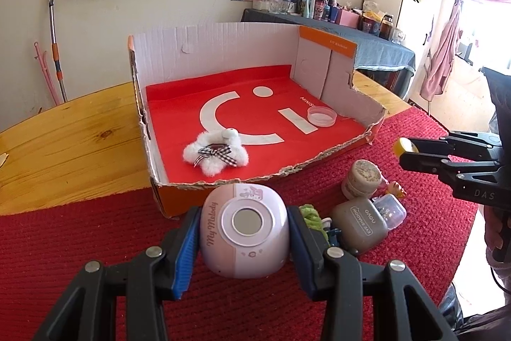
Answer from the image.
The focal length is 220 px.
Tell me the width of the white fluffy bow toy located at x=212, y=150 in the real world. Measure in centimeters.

Around 5.7 cm across.

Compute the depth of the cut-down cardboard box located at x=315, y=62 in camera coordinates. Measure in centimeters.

Close to 32.4 cm.

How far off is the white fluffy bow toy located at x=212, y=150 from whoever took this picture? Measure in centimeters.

Approximately 20.0 cm.

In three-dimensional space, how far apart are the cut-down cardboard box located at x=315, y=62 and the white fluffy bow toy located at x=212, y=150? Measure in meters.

Around 0.244 m, point to point.

